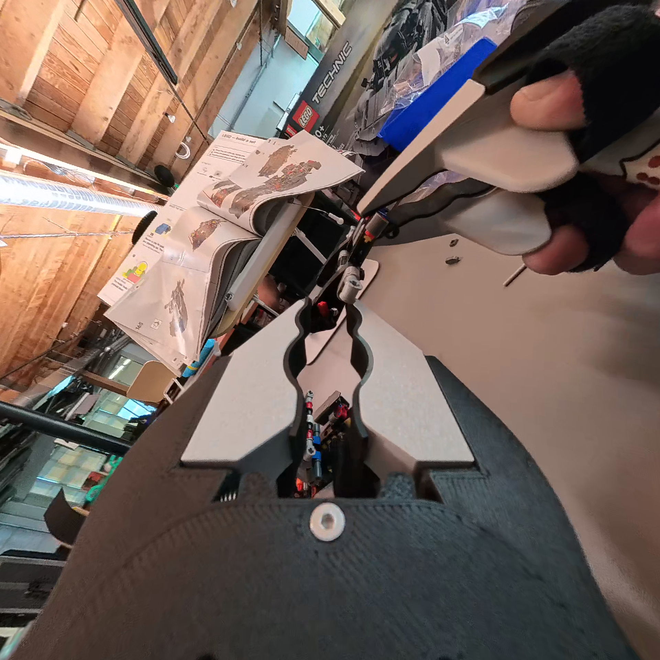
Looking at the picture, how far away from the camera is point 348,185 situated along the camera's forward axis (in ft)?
2.034

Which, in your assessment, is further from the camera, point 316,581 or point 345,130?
point 345,130

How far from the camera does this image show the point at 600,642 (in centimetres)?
4.0

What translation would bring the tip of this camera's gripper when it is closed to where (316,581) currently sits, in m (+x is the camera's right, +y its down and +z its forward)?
(-0.002, 0.054, -0.109)

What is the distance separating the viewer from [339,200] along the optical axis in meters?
1.506

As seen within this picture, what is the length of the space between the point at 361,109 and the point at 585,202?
0.590 meters

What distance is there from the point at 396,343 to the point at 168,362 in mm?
431

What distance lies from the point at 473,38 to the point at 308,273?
44.76 inches

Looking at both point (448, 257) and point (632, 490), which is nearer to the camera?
point (632, 490)

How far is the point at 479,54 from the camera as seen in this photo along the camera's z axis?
0.323 m

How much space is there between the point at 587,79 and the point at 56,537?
11.839 feet

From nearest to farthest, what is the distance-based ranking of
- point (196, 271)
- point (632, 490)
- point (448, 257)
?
point (632, 490) < point (448, 257) < point (196, 271)

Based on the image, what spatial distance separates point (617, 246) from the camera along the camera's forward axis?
0.398ft

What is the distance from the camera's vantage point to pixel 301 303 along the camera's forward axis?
125 mm

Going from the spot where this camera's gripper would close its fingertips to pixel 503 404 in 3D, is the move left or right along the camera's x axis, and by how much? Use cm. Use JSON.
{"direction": "right", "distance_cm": 11.9}

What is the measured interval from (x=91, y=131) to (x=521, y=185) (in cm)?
523.1

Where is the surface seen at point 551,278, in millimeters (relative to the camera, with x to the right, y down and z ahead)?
(167, -39, 210)

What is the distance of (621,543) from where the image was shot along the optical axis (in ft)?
0.394

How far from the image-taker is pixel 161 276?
1.628ft

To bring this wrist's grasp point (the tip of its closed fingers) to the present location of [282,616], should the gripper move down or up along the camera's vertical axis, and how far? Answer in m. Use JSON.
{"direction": "down", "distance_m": 0.056}

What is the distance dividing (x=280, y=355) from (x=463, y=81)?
475 mm

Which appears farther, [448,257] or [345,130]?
[345,130]

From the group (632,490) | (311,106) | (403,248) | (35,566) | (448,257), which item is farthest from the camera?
(35,566)

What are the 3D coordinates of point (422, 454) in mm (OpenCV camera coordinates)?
(21, 29, 64)

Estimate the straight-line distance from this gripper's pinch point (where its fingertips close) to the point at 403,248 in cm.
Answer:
33.3

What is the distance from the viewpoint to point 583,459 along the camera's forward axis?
5.66 inches

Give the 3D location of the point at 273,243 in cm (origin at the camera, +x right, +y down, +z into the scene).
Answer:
(-9.3, -14.0, 45.1)
